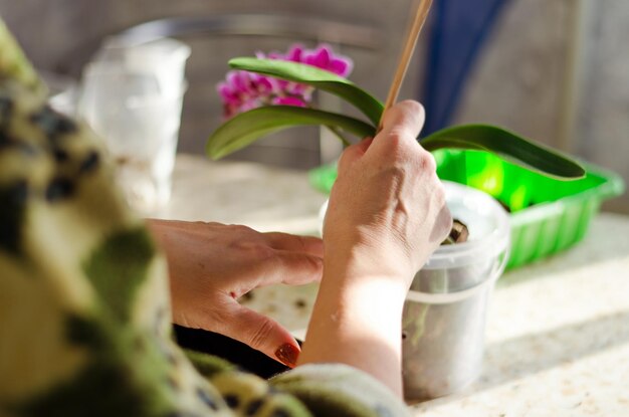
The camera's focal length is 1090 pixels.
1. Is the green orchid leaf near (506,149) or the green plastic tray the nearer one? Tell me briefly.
The green orchid leaf, I think.
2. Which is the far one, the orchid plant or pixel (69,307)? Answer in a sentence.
The orchid plant is further away.
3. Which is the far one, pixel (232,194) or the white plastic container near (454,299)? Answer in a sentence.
The farther one is pixel (232,194).
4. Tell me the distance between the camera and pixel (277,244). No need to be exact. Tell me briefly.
693 mm from the camera.
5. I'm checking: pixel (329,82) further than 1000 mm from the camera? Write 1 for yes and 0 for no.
0
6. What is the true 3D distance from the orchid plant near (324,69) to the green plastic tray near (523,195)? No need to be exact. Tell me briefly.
Around 248 mm.
